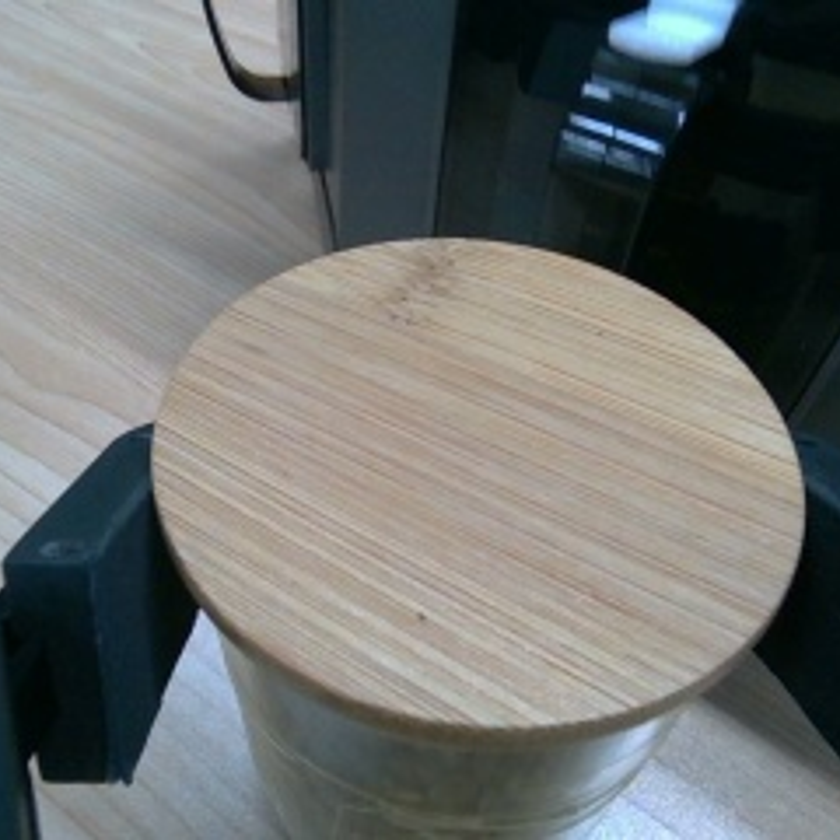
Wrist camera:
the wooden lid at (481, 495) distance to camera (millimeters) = 63
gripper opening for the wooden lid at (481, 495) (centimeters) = 5
